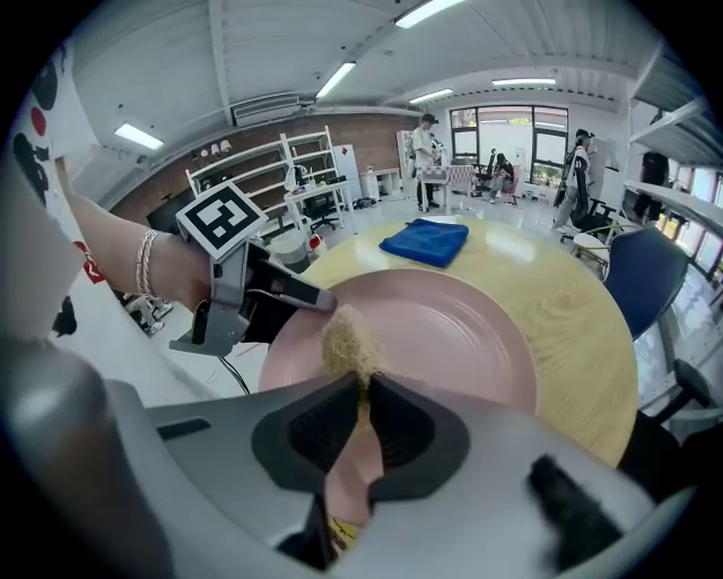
Give me the range from the camera to the plate at (452, 329). A rough figure will do.

~177 millimetres.

what depth is the surface at (424, 371) at
A rough figure will do.

~153 millimetres.

Tell me the distance between the plate at (452, 329) and the sponge at (348, 338). A rough figure will do.

~123 millimetres.

How much distance separates the camera from the sponge at (348, 338)? A rough figure will do.

~126 millimetres.

How much farther than the surface at (241, 258) is the surface at (428, 307) from the camera? A rough figure will do.

~77 millimetres.

Estimate the true distance between the surface at (302, 166) and the surface at (357, 181). A rough figure will do.

~2109 millimetres.

Distance from camera to the surface at (514, 331): does it exceed 95 millimetres? (Y/N)

Y.

